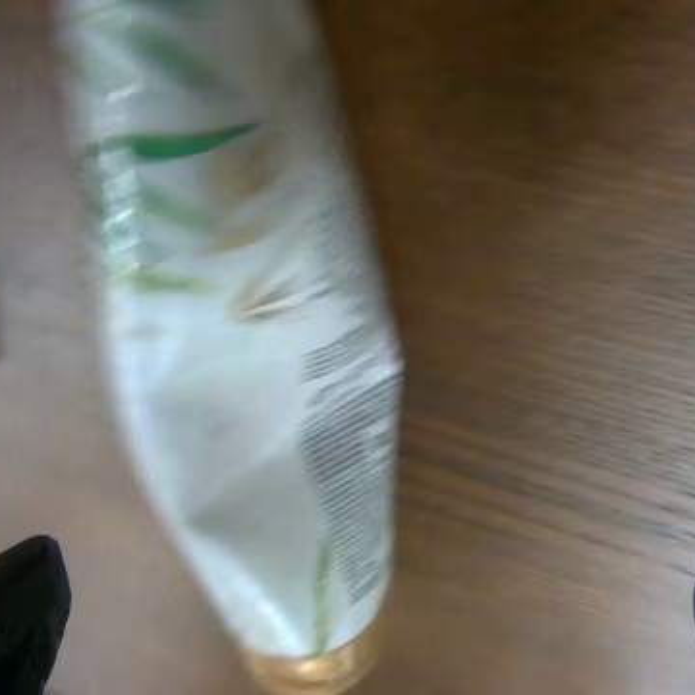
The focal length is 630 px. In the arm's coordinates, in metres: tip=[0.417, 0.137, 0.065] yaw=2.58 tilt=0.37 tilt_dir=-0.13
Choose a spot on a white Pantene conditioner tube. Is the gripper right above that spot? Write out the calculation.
White Pantene conditioner tube: at (199, 126)
Going straight down, the gripper lands at: (471, 339)
Gap right in the image ≈ -0.047 m
Gap up in the image ≈ 0.053 m
Image right, in the arm's axes = (cos(yaw), sin(yaw)) = (cos(2.58), sin(2.58)) = (-0.846, 0.533)
Image up, in the arm's axes = (-sin(yaw), cos(yaw)) = (-0.533, -0.846)
Move = gap right * image right + gap up * image up = -0.047 * (-0.846, 0.533) + 0.053 * (-0.533, -0.846) = (0.012, -0.070) m
Goal = tip + move = (0.417, 0.137) + (0.012, -0.070) = (0.429, 0.067) m
Distance to move = sqrt(0.012^2 + (-0.070)^2) = 0.071 m
Lined up (within 0.02 m)? 0.071 >= 0.02, so no
